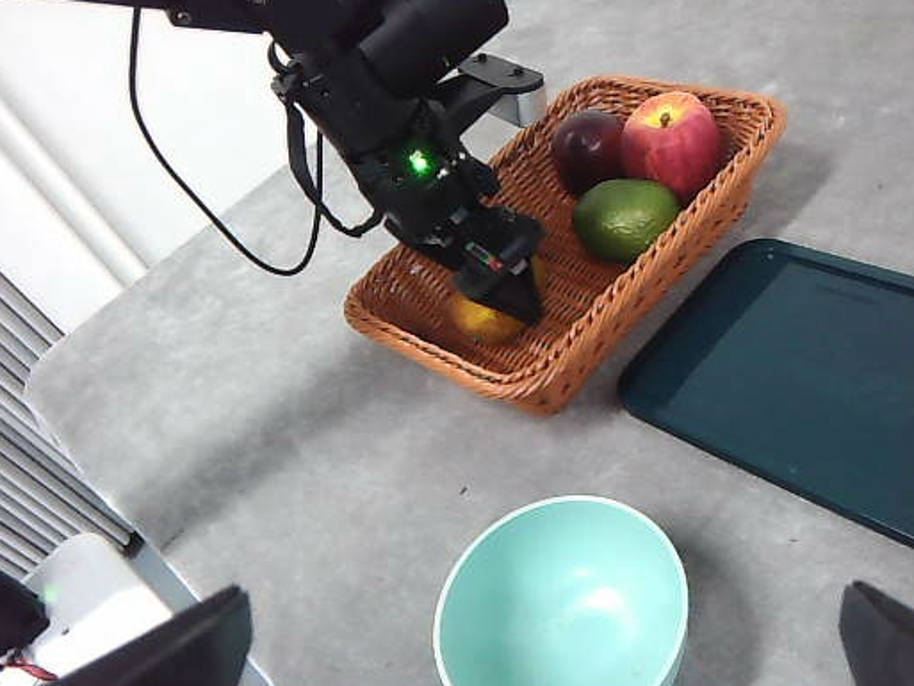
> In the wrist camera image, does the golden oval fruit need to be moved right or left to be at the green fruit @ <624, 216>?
right
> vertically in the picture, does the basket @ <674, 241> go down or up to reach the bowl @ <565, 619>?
down
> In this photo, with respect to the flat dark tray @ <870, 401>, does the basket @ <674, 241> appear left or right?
left
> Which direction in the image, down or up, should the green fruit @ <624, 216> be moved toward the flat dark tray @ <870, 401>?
down
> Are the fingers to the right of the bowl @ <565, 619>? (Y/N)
N
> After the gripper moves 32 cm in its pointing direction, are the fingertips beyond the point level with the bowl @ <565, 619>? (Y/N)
Y
